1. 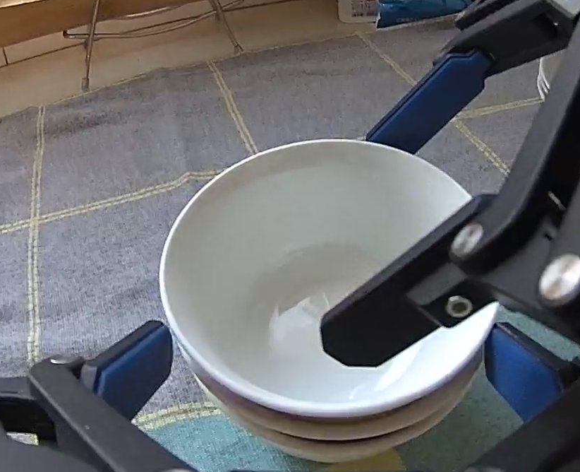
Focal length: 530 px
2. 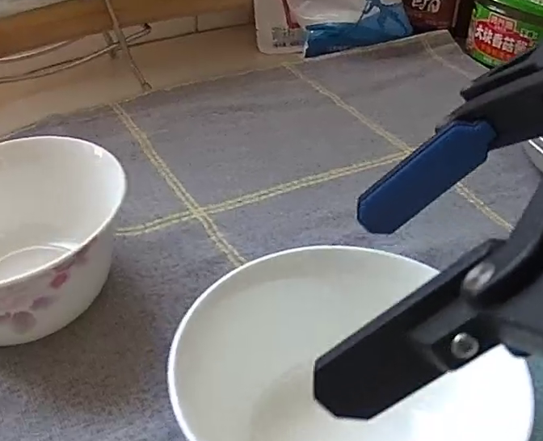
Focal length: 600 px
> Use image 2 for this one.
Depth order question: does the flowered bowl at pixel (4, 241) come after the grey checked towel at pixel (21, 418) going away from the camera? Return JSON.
{"value": true}
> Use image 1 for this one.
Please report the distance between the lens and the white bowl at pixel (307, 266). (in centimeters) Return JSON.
{"value_cm": 19.2}
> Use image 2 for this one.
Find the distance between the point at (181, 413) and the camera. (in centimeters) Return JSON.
{"value_cm": 15.1}
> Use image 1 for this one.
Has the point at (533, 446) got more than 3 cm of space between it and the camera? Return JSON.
{"value": true}
